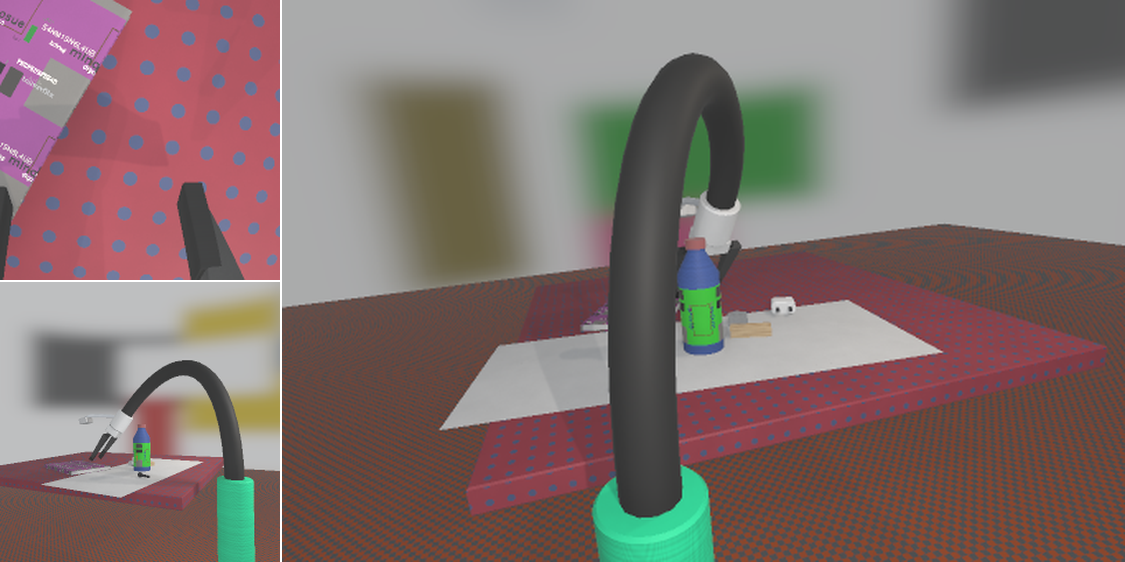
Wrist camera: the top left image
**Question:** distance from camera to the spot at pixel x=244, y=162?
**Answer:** approximately 7.1 inches

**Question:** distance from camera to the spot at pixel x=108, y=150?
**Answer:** approximately 6.7 inches

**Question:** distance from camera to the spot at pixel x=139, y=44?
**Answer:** approximately 6.5 inches

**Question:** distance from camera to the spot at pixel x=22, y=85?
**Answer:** approximately 5.9 inches

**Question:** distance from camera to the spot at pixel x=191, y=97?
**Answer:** approximately 6.8 inches

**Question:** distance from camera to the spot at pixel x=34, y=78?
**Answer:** approximately 5.9 inches

